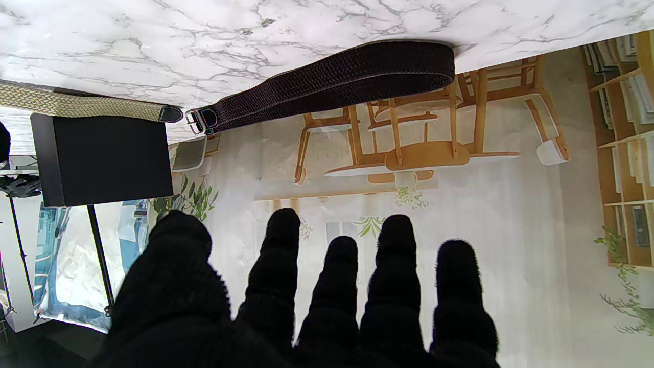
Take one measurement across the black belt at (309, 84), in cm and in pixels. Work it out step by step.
Actual size ≈ 35.2 cm
Edges: (212, 104), (453, 56)
Size in the image = √((453 - 212)² + (104 - 56)²) = 246 px
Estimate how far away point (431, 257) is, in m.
0.62
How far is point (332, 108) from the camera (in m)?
0.41
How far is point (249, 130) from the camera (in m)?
0.85
